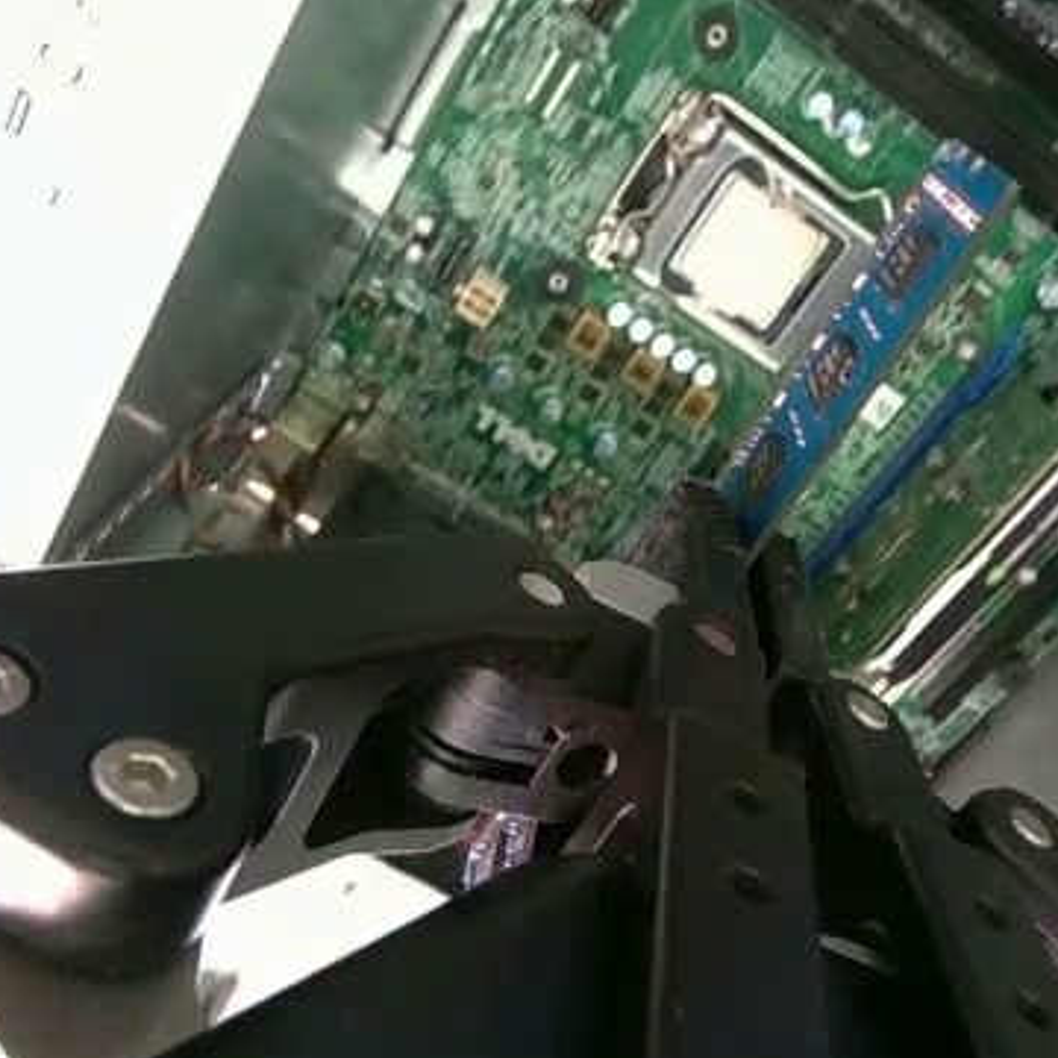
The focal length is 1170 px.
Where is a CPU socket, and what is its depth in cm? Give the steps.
Location: (721, 216)
Edges: (687, 314), (792, 147)
Span in the image = √((792 − 687)² + (314 − 147)²) = 197 px
Actual span ≈ 5.1 cm
Distance = focal length × actual span ÷ span in the image = 1170 × 5.1 ÷ 197 = 30.3 cm
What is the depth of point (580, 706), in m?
0.12
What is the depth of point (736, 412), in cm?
34.3
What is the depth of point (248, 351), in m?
0.30
